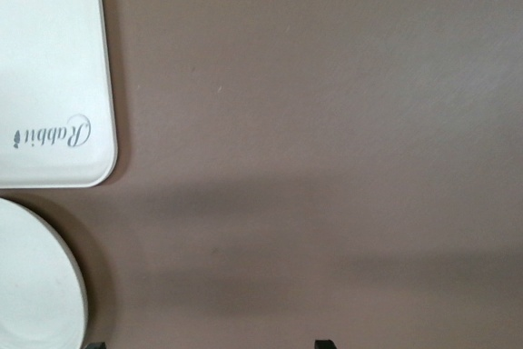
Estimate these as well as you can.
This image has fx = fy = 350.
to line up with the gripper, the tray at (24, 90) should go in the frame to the right.
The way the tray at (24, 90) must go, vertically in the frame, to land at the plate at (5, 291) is down.
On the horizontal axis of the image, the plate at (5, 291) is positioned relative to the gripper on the left.
